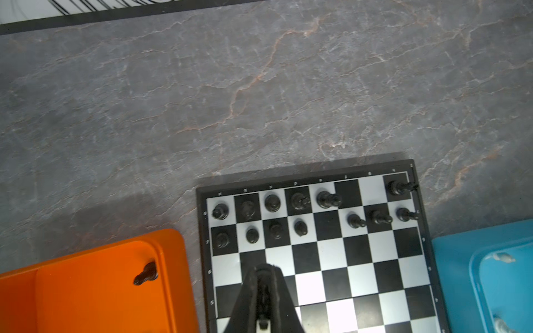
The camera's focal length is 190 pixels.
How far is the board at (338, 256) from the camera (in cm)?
22.9
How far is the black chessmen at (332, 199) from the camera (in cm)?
22.0
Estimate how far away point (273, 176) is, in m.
0.251
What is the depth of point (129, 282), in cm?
22.9
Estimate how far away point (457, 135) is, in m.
0.262
